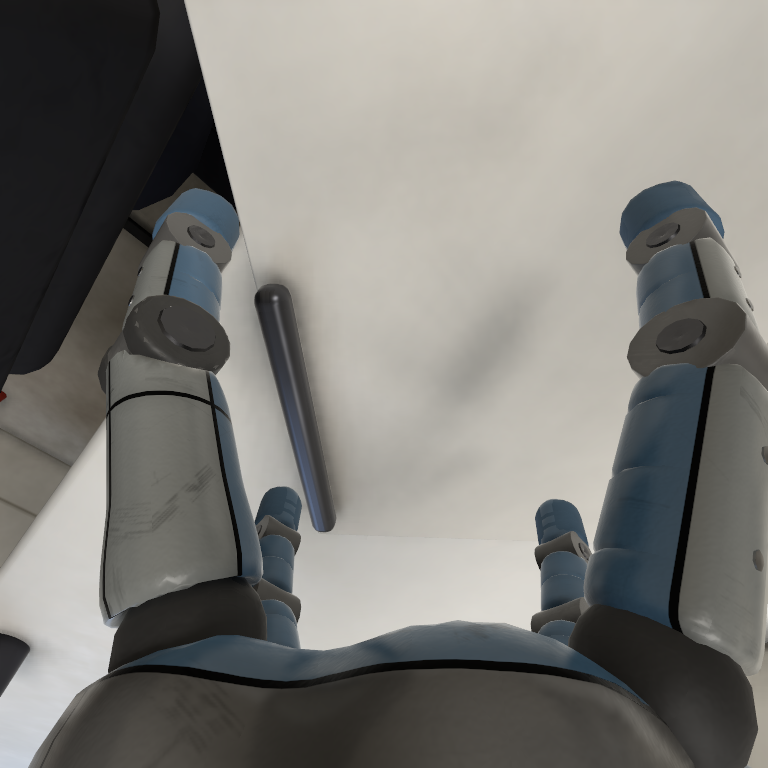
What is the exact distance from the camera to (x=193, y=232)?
0.263 feet

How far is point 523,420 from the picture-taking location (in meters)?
0.208

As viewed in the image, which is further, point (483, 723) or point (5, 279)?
point (5, 279)

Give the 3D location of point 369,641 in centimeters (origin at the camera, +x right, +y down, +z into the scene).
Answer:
(-0.1, 2.3, 3.6)

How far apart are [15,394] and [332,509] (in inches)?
61.70

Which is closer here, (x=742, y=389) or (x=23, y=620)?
(x=742, y=389)

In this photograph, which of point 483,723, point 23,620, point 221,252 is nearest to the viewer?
point 483,723

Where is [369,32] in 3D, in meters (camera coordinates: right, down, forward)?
(-0.005, -0.110, 0.127)

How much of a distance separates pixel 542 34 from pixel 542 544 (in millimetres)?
161

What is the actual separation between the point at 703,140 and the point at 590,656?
0.549 ft

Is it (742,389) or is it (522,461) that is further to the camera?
(522,461)

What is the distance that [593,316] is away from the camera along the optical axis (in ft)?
0.569

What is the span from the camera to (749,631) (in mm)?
39

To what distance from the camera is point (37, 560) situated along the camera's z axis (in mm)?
336

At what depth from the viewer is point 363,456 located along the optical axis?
0.232 metres

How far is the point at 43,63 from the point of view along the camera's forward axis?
0.185 m

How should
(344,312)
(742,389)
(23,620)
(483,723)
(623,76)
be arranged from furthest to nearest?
(23,620) > (344,312) > (623,76) > (742,389) > (483,723)

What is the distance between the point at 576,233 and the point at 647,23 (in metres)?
0.061

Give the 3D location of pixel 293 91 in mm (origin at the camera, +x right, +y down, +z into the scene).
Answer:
(-31, -99, 137)

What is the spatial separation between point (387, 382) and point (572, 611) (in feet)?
0.404

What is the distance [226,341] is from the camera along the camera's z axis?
68 millimetres

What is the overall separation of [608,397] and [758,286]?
2.74 inches

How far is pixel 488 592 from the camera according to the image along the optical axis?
1.007ft
